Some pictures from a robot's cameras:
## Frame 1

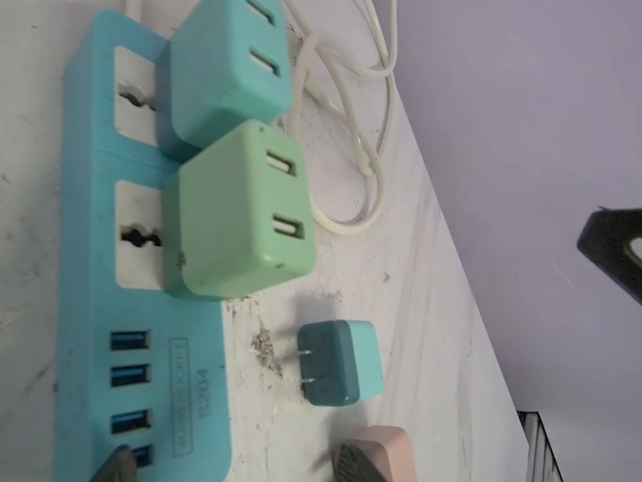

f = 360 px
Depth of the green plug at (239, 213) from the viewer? 3.7 inches
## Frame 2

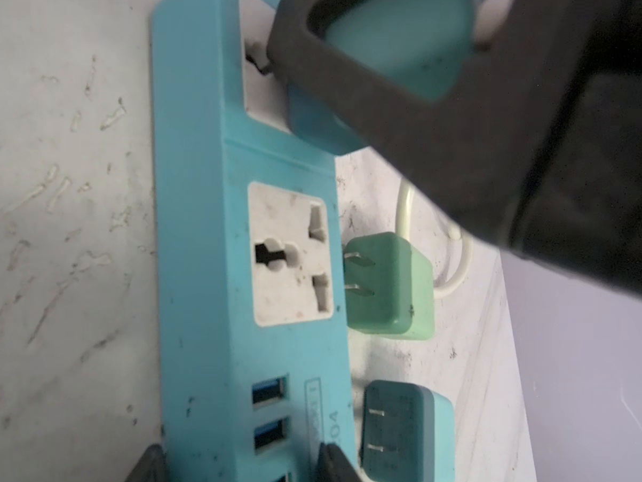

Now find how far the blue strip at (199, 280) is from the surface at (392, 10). 2.8 inches
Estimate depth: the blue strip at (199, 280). 3.4 inches
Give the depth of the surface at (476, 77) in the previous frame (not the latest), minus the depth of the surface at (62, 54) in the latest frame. 15.9 inches
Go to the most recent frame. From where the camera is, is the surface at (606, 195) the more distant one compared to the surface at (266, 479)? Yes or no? no
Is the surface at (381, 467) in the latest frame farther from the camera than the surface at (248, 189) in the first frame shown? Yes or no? yes
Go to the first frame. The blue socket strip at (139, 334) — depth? 4.0 inches
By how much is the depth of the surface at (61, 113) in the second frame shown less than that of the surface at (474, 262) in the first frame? 18.3 inches
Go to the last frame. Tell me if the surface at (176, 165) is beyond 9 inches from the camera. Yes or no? no
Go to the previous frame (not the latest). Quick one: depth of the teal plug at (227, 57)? 4.0 inches
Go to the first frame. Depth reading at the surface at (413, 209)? 15.9 inches
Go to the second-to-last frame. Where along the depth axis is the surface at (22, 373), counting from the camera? 3.7 inches
